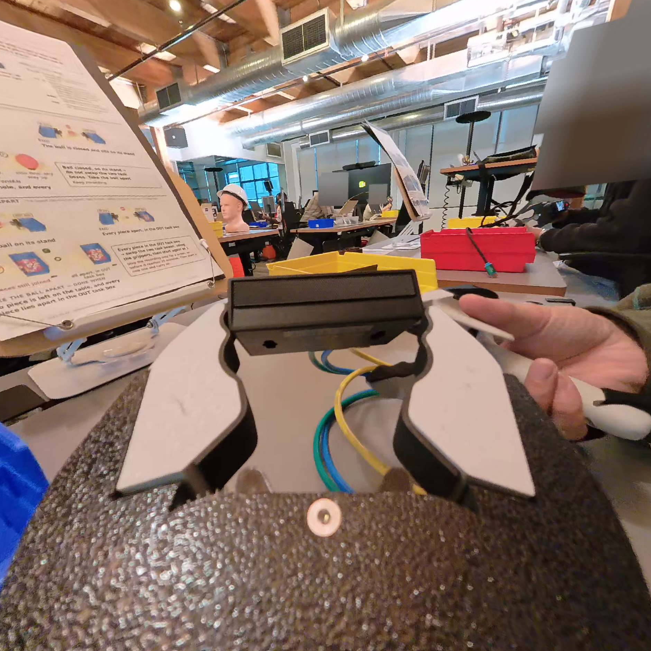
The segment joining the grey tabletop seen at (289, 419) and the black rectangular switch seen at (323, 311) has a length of 214 millimeters.
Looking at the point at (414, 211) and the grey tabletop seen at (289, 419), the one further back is the point at (414, 211).
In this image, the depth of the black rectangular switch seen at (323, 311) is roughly 115 millimeters.
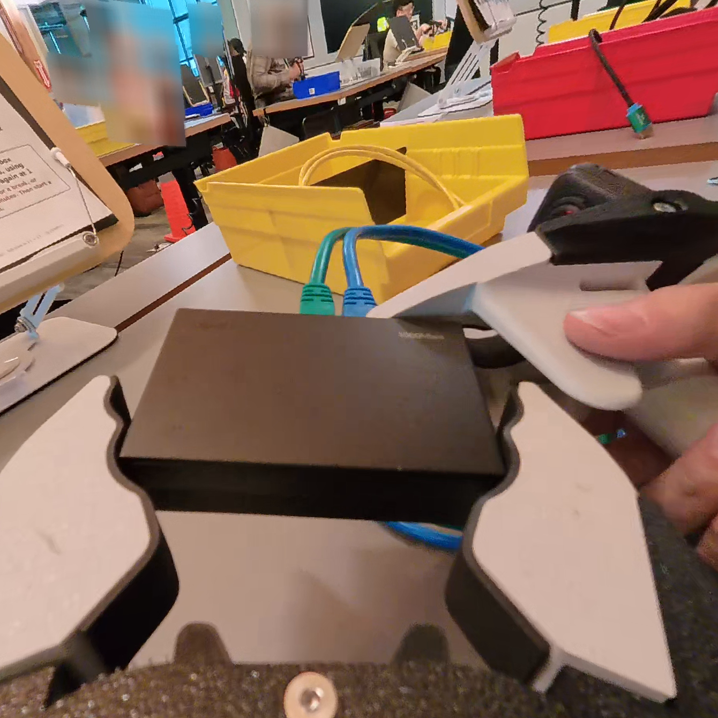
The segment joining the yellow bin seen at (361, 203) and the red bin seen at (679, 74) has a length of 560 millimeters.
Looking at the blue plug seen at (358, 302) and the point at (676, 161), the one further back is the point at (676, 161).
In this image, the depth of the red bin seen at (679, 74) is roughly 647 millimeters.
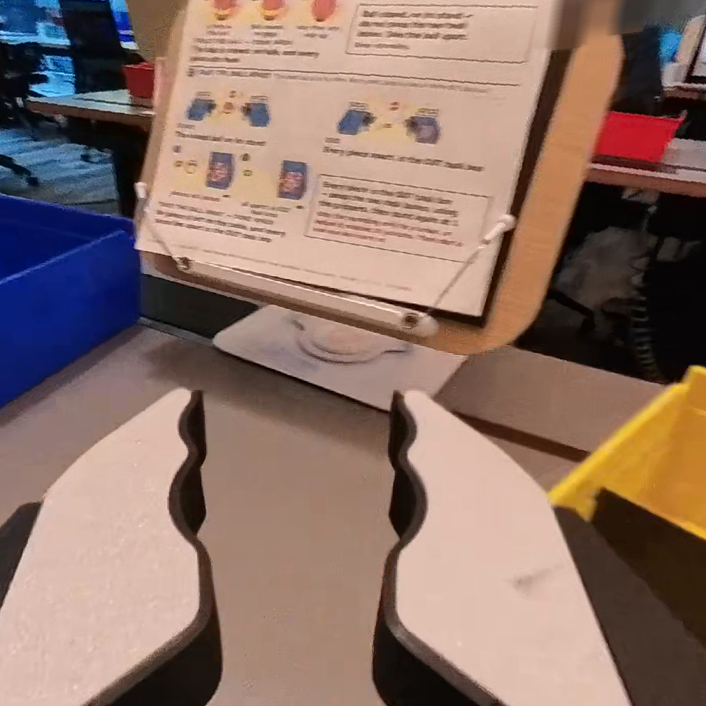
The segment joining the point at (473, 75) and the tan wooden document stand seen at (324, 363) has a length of 257 millimeters.
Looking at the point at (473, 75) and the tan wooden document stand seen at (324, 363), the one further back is the tan wooden document stand seen at (324, 363).
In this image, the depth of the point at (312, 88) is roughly 453 millimeters.
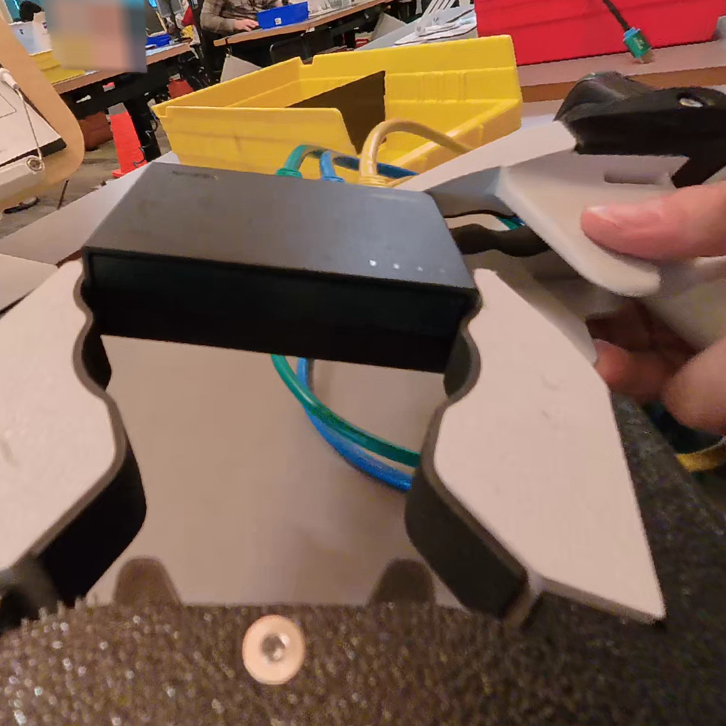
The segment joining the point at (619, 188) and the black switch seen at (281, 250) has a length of 110 millimeters.
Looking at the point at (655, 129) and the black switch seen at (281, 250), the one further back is the point at (655, 129).
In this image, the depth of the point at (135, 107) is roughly 2144 millimeters.
